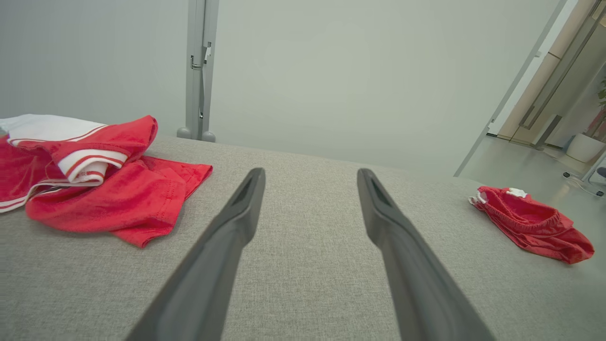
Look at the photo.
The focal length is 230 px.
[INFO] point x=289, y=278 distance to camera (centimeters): 21.1
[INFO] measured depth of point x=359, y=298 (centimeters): 21.3
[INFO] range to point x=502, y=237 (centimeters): 36.5
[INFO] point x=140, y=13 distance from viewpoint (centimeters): 50.8
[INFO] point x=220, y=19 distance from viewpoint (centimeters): 55.1
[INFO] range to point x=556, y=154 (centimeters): 318.8
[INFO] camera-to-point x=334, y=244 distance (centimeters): 25.8
